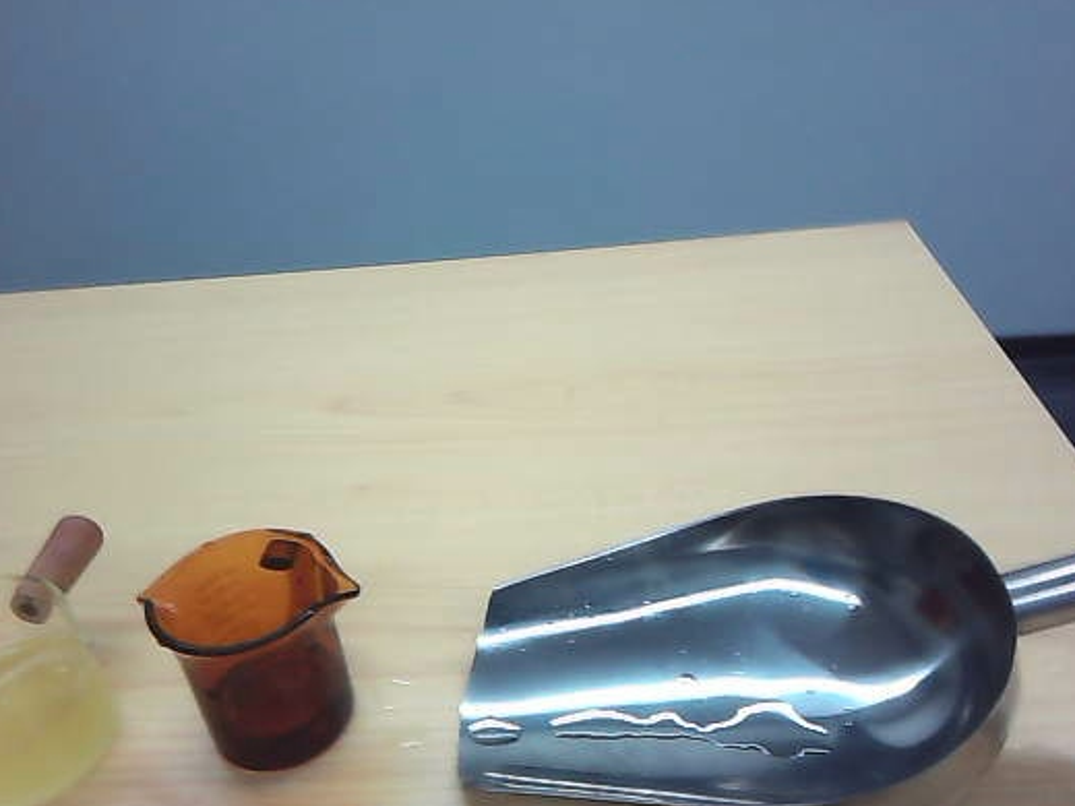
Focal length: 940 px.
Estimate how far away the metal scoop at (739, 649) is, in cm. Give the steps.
Actual size: about 16.1 cm
Endpoints: (478, 636), (1014, 664)
Apparent size = sqrt((1014 - 478)^2 + (664 - 636)^2) = 537 px
Distance = focal length * actual size / apparent size = 940 * 16.1 / 537 = 28.2 cm
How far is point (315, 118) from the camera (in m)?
1.114
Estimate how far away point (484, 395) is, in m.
0.502
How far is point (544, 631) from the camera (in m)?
0.326
